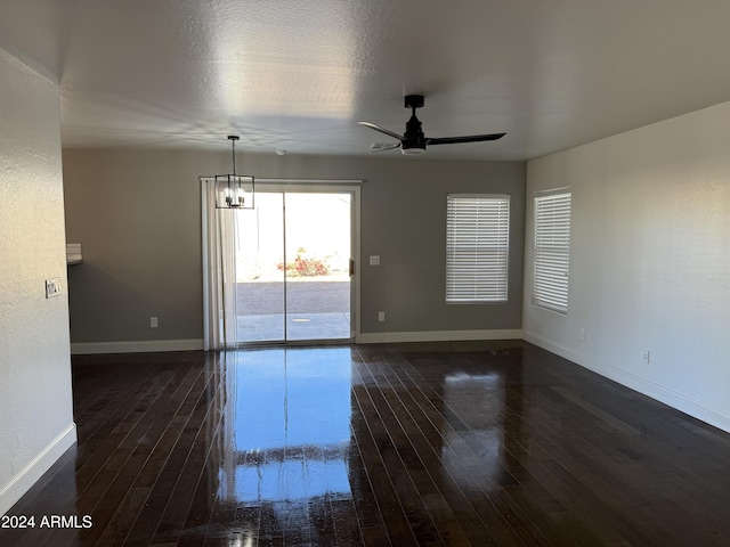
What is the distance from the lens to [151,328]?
6.02 m

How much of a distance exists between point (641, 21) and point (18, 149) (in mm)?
3233

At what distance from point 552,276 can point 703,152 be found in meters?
2.47

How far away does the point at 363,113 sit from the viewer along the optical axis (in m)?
3.95

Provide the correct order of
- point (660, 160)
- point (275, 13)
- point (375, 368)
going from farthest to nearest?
point (375, 368) → point (660, 160) → point (275, 13)

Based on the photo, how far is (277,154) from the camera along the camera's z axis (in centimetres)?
600

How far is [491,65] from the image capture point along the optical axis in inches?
112

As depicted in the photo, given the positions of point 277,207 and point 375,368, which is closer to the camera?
point 375,368

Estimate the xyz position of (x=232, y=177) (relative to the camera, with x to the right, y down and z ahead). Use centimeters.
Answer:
(-158, -115, 591)

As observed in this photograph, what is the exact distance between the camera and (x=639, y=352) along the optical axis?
15.0ft

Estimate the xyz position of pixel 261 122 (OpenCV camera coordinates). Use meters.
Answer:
(-0.89, -1.30, 4.27)

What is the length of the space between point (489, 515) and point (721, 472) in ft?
5.26

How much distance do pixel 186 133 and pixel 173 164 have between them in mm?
1255

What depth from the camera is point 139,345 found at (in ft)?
19.7

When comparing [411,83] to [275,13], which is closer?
[275,13]

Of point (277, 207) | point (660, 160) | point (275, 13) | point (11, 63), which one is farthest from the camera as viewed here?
point (277, 207)

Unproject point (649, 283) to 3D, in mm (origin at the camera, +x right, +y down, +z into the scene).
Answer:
(2539, 87, 4422)

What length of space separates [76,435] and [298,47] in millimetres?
3011

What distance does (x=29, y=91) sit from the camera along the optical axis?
2.86 m

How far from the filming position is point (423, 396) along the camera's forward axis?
175 inches

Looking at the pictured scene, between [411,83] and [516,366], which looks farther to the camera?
[516,366]

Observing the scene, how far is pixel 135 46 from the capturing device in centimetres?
255

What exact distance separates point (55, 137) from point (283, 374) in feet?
9.67
